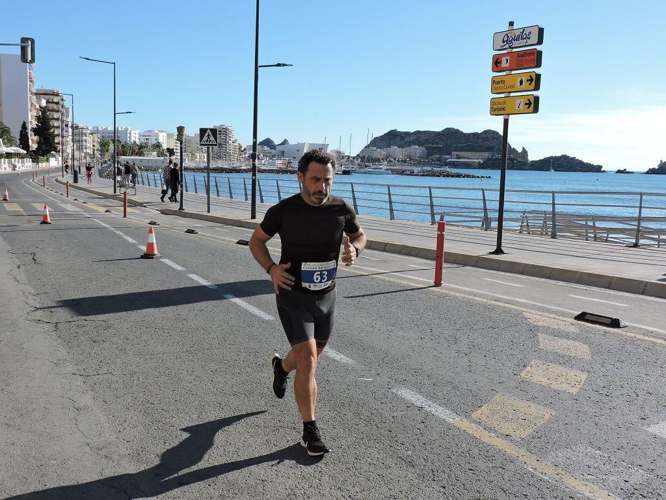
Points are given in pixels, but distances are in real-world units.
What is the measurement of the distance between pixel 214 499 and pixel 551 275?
911 cm

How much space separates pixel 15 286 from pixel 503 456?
7.58 m

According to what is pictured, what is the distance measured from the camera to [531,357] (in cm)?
576

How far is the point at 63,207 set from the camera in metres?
25.5

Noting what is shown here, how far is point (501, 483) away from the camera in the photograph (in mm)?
3322

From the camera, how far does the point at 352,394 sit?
462 centimetres

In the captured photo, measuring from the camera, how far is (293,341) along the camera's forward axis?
12.3 feet

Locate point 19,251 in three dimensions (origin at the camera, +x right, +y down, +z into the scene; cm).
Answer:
(-633, 3, 1226)

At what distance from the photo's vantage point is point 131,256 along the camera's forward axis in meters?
12.0

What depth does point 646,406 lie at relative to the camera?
4.54m

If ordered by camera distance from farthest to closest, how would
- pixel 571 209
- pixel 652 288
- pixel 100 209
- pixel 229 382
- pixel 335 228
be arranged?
pixel 571 209, pixel 100 209, pixel 652 288, pixel 229 382, pixel 335 228

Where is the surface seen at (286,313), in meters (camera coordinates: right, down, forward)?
(-0.29, 0.40, 3.82)

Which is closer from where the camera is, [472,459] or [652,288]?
[472,459]

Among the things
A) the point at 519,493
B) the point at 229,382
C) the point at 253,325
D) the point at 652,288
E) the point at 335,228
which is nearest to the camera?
the point at 519,493

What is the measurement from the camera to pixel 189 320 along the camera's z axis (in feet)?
22.6

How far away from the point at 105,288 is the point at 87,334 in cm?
252

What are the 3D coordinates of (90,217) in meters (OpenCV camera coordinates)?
(-8.45, -1.14, 21.09)

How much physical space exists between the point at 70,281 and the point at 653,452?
812cm

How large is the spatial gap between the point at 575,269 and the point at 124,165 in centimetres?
3484

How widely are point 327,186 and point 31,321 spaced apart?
469 cm

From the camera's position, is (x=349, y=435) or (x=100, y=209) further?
(x=100, y=209)

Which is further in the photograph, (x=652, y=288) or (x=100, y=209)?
(x=100, y=209)

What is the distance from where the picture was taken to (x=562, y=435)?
400 centimetres
